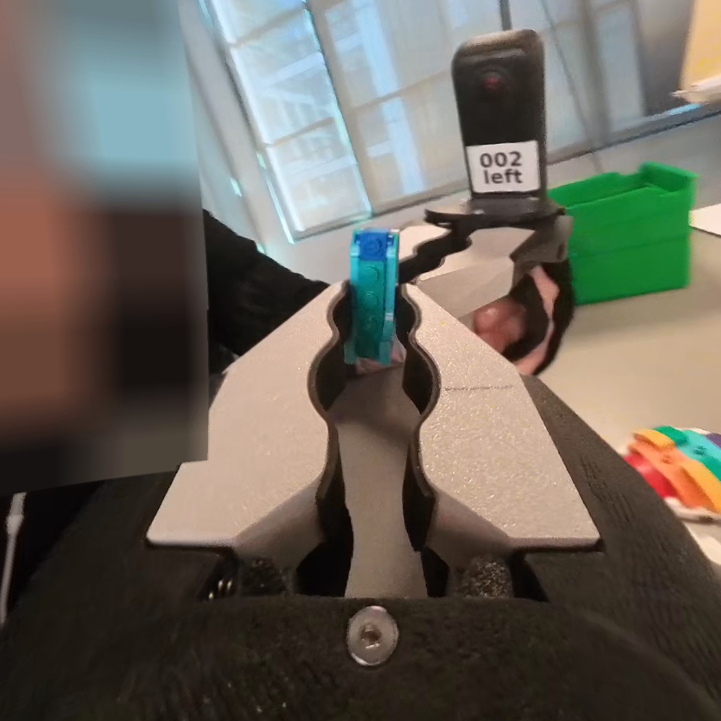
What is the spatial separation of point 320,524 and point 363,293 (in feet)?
0.252

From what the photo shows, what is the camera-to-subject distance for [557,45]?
91.43 inches

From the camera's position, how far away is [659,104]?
1191 mm

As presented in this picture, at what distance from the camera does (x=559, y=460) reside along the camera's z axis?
3.00 inches

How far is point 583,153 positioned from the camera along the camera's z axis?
96.95 inches

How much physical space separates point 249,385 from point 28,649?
0.050 meters

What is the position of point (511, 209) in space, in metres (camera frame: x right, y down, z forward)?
(0.081, -0.082, 0.228)

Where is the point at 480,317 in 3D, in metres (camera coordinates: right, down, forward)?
(0.059, -0.023, 0.213)

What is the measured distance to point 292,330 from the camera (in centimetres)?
11.1

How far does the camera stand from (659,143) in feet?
7.650

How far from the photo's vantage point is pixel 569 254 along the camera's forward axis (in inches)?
16.51

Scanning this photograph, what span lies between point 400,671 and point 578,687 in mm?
18

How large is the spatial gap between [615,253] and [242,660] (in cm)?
45.8

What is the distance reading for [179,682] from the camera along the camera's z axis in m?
0.050

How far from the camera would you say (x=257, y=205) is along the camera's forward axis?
3.337 meters

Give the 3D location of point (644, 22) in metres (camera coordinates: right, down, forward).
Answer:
(0.788, -0.941, 1.123)
